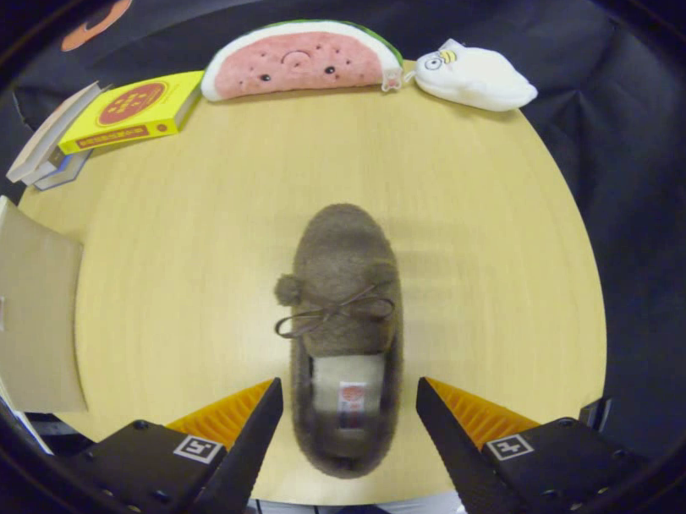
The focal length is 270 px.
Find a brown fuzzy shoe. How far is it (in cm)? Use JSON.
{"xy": [345, 336], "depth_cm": 15.8}
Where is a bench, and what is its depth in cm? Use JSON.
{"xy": [485, 251], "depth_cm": 27.3}
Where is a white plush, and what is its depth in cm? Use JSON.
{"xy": [476, 79], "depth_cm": 27.8}
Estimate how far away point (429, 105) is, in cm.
35.7
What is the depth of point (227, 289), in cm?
23.6
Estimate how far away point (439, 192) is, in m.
0.296
